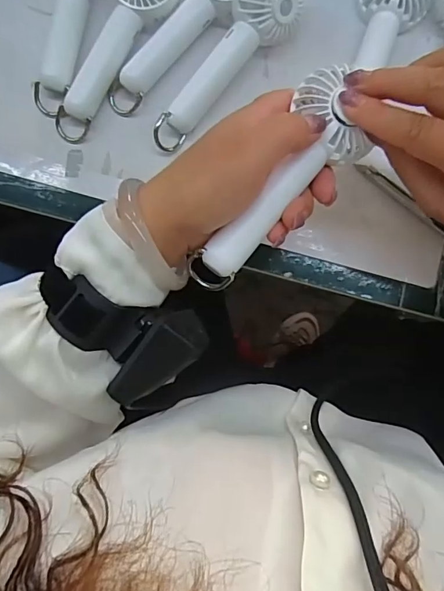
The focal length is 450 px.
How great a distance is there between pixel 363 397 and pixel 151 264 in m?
0.384

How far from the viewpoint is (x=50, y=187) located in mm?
367

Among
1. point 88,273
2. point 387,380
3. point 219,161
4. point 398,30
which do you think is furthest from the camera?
point 387,380

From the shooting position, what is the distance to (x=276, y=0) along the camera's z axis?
0.320 m

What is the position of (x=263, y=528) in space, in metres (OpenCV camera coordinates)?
(0.018, 0.099, 0.200)

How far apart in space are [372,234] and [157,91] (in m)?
0.215

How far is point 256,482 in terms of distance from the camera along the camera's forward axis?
21.7cm

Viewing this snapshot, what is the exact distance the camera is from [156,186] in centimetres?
23.8

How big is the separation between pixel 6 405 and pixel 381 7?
1.287ft

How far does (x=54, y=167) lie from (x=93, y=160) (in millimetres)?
32

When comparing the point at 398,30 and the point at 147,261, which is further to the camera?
the point at 398,30

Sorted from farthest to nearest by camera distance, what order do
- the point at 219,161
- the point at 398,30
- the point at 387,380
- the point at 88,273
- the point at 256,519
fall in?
the point at 387,380
the point at 398,30
the point at 88,273
the point at 219,161
the point at 256,519

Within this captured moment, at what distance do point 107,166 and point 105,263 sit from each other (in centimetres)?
15.1

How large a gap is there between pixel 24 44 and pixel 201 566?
409 mm

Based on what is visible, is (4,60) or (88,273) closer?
(88,273)

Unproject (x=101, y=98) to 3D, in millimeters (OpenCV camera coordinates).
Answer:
(-98, -162, 359)

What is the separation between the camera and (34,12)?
376 mm

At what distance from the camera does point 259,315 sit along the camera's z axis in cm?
113.1

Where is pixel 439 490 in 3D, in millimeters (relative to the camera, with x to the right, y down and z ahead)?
(101, 91, 214)

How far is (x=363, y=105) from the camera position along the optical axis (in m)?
0.234

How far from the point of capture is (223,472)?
0.211 meters

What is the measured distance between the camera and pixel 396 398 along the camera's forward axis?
1.706ft
